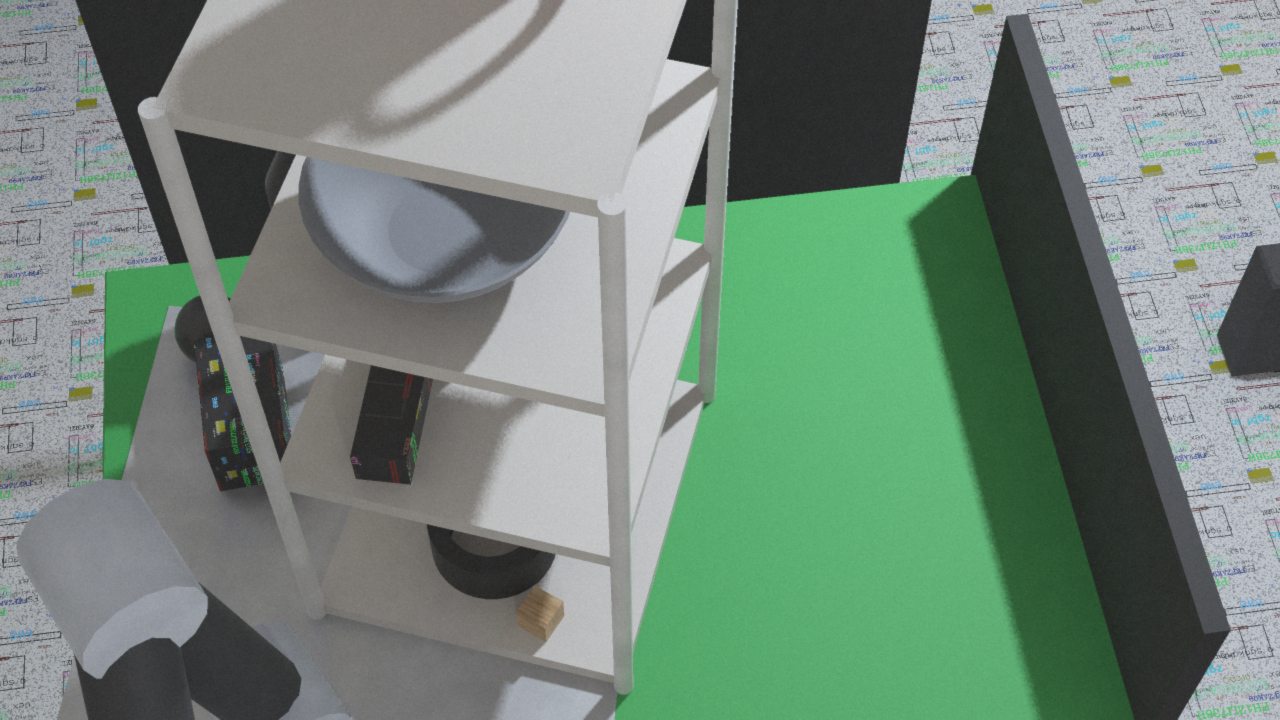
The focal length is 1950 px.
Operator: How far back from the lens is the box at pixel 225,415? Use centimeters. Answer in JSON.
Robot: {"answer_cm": 168}
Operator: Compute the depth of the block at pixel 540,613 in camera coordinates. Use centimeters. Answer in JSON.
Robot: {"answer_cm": 161}
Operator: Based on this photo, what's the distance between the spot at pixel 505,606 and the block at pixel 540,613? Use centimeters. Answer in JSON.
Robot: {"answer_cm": 5}
